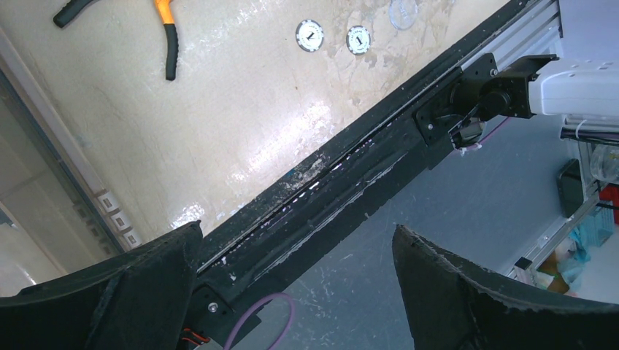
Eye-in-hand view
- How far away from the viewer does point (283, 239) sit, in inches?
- 18.6 in.
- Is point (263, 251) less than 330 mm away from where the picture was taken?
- No.
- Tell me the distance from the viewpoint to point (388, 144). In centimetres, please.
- 51.5 cm.
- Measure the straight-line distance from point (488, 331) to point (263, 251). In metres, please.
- 0.419 m.
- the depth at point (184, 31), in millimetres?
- 358 mm.
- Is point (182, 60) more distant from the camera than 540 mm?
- No.
